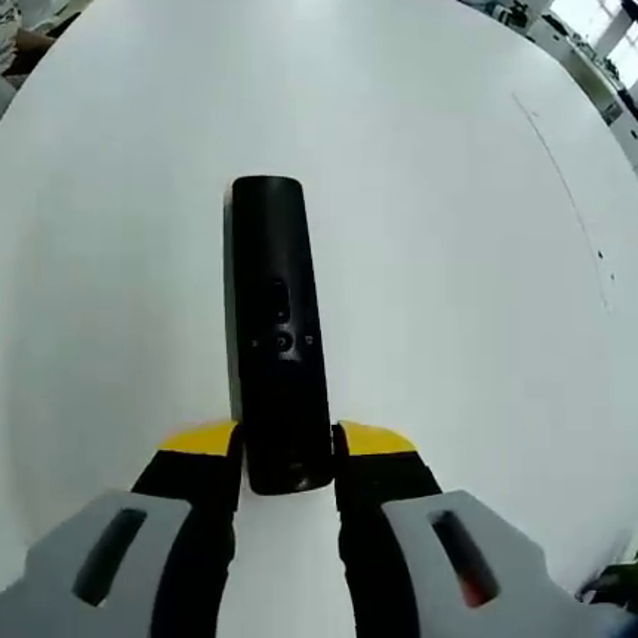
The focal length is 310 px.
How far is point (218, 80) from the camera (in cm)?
19.9
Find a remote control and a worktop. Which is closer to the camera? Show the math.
Remote control: pixel (274, 327), depth ≈ 13.3 cm
Worktop: pixel (455, 225), depth ≈ 18.1 cm
Comparison: 13.3 < 18.1
Answer: remote control
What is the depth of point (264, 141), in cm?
18.2
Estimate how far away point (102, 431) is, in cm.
12.0
